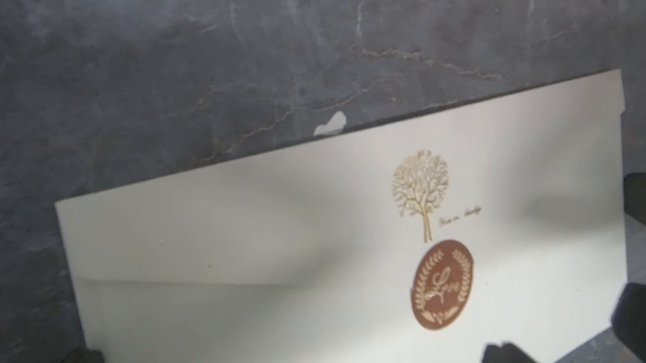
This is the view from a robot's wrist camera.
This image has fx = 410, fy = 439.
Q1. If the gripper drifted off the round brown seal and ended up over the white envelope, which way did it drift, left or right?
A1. Left

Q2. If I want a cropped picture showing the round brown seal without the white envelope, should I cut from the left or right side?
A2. Left

